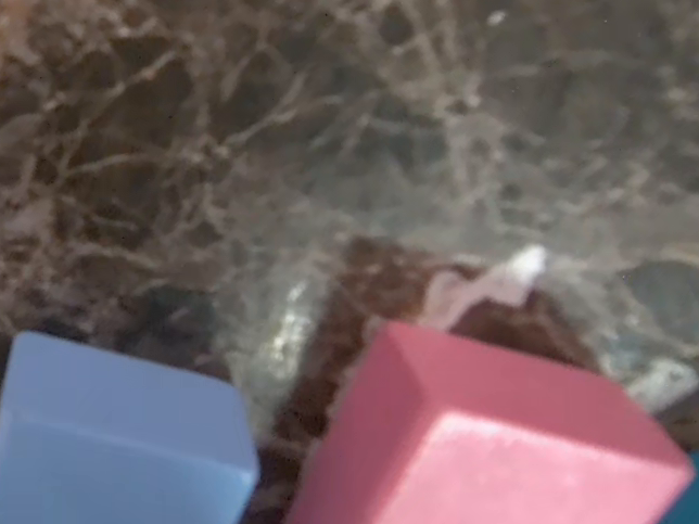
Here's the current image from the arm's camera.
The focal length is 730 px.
Give the depth of pixel (437, 100) relative to the camera. 0.083 meters
How far off is pixel (581, 454) from whoever took this picture? 0.089 meters
Say the depth of pixel (76, 213). 0.077 meters
Tell me how far into the scene pixel (615, 48) sits, measured from the camera. 0.086 meters
